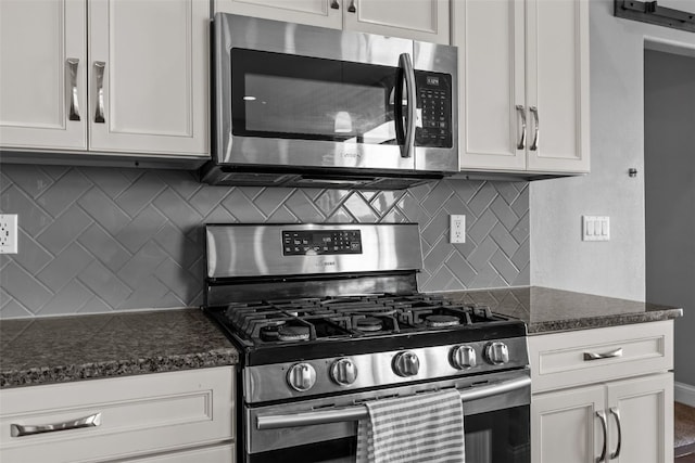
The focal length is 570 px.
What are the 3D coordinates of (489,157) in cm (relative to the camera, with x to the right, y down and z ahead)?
(51, -26, 204)

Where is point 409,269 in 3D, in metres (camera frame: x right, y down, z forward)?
(0.24, 0.15, 2.19)

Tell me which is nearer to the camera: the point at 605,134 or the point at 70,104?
the point at 70,104

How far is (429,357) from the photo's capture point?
151 centimetres

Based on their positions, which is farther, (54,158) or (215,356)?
(54,158)

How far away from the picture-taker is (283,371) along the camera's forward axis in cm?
134

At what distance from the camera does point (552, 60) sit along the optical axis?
2152 millimetres

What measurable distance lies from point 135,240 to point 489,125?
1.28 metres

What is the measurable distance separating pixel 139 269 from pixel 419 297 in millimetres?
960

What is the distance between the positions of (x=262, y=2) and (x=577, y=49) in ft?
4.05

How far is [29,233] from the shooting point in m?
1.76

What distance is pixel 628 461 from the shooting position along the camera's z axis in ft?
6.24

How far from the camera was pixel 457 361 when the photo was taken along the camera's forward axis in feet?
5.05

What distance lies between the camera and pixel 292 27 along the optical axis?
172 cm

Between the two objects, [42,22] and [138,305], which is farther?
[138,305]

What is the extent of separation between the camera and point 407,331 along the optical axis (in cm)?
151

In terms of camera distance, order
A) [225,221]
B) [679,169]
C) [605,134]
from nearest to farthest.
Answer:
[225,221] → [605,134] → [679,169]

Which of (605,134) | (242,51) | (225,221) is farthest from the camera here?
(605,134)

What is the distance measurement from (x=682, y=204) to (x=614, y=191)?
1.37 metres

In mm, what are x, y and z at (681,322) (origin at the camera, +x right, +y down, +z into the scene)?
(2180, 596, 3730)

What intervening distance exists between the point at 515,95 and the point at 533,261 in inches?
31.4

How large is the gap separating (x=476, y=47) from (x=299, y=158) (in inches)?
31.6

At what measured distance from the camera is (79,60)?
5.03ft
